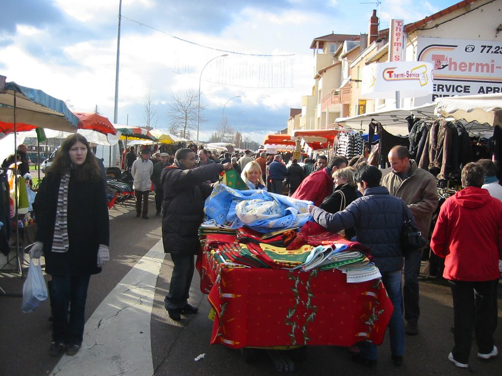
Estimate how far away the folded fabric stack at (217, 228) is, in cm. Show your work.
Endpoints: (198, 232), (236, 229)
Actual size ≈ 35.9 cm
Size in the image = √((236 − 198)² + (232 − 229)²) = 38 px
Focal length ≈ 420 px
Distance from the camera = focal length × actual size / size in the image = 420 × 35.9 / 38 = 396.8 cm
